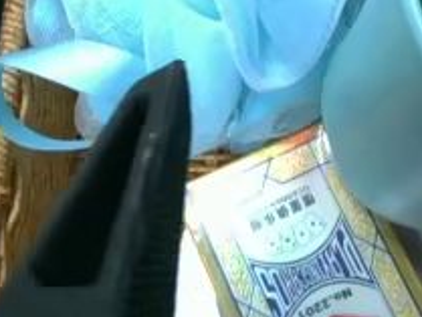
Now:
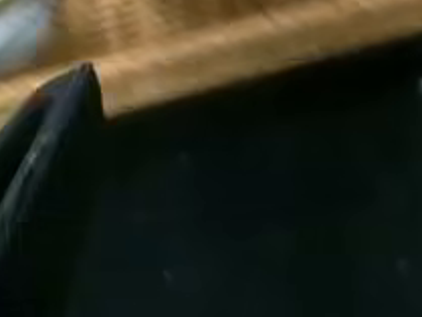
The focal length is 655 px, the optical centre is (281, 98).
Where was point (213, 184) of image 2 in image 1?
out of view
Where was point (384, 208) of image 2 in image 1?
out of view
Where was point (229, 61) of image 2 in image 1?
out of view
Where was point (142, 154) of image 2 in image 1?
out of view
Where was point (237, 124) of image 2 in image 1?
out of view
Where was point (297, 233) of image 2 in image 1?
out of view
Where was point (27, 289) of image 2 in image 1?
on the gripper
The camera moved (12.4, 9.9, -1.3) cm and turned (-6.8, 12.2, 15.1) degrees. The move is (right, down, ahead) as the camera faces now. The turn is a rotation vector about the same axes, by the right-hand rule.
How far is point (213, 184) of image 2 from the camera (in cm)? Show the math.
Match in image 1: out of view, so can't triangulate
Estimated depth ≈ 28.8 cm
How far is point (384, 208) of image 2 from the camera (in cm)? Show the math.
Match in image 1: out of view, so can't triangulate
Estimated depth ≈ 29.4 cm
